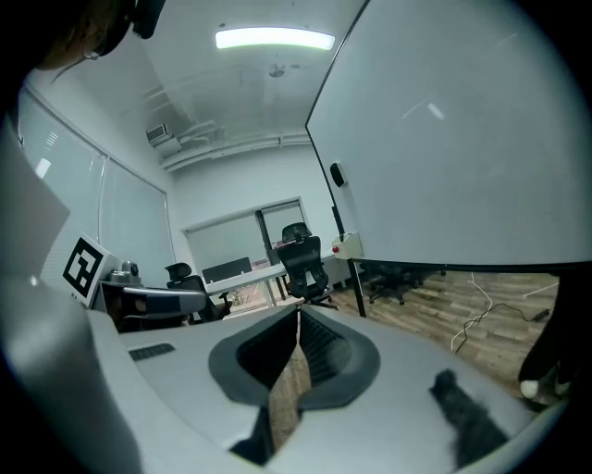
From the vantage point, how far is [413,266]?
389 mm

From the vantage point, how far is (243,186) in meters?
2.280

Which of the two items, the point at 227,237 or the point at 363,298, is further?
the point at 227,237

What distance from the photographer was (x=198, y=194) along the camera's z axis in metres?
2.113

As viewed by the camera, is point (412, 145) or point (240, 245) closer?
point (412, 145)

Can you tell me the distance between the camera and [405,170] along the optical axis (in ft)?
1.077

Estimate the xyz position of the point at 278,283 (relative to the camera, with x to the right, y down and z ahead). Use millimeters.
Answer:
(-365, 861, 2481)

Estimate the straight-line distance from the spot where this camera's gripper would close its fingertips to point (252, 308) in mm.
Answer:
2772

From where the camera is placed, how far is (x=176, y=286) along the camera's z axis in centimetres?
119.8

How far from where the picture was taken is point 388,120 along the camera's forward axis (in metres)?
0.308

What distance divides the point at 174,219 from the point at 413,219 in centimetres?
286.3

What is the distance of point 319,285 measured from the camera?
1.579 m

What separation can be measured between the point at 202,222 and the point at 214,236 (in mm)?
317

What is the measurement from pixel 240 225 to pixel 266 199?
2.137 feet

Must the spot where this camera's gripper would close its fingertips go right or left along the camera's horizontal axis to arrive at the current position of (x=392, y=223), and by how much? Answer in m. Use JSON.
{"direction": "right", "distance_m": 0.335}

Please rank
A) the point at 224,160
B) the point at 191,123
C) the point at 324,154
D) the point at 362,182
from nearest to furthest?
the point at 362,182 → the point at 324,154 → the point at 191,123 → the point at 224,160

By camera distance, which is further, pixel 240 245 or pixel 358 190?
pixel 240 245

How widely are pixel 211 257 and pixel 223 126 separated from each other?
2214 millimetres

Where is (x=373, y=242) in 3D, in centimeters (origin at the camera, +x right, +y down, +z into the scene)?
(31.7, 2.2, 55.4)

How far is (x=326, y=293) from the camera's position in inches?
88.30

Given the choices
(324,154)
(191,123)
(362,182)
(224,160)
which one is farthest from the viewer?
(224,160)

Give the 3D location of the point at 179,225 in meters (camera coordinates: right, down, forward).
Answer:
(-2.068, -0.200, 2.001)

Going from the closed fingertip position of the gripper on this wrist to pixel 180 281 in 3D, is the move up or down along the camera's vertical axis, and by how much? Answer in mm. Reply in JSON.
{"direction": "down", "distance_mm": 438}

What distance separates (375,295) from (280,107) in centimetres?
342.1

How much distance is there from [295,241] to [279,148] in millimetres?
2010

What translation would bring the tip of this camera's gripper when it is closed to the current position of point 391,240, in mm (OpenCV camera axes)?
(347, -41, 351)

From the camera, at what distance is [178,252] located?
178.5cm
